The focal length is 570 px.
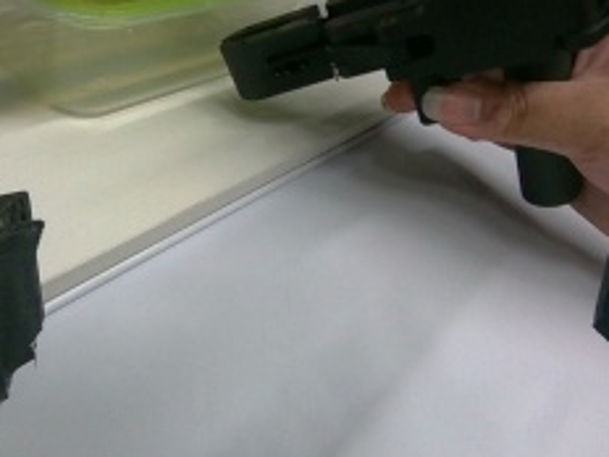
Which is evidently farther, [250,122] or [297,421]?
[250,122]

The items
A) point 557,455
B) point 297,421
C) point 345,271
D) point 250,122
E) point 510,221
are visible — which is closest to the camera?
point 297,421

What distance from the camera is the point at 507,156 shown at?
32.0 centimetres

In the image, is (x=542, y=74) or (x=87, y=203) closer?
(x=87, y=203)

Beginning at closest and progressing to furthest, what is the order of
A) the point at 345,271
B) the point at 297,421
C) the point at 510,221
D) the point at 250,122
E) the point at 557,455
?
1. the point at 297,421
2. the point at 557,455
3. the point at 345,271
4. the point at 250,122
5. the point at 510,221

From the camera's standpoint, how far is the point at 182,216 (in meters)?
0.194

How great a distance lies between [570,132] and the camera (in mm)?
205

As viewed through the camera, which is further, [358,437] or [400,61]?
[400,61]

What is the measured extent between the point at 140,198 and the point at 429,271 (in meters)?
0.115

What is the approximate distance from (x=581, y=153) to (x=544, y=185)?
3.4 centimetres

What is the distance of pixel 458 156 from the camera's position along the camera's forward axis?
0.304 m

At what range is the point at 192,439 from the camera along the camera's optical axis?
0.499 feet

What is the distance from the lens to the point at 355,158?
0.896ft

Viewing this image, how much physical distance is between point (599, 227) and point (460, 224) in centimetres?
5.9

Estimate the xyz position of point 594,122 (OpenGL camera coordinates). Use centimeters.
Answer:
(10.1, 3.7, -20.4)

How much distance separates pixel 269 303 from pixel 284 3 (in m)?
0.141

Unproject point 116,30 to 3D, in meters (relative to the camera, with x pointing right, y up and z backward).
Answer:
(-0.065, 0.069, -0.191)

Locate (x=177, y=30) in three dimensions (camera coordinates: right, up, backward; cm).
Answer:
(-4.9, 7.6, -21.3)

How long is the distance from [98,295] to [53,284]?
0.018 metres

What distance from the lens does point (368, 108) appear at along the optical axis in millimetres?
285

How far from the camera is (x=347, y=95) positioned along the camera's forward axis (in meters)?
0.286

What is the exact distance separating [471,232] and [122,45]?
166 mm

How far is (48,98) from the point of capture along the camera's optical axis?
0.670 ft
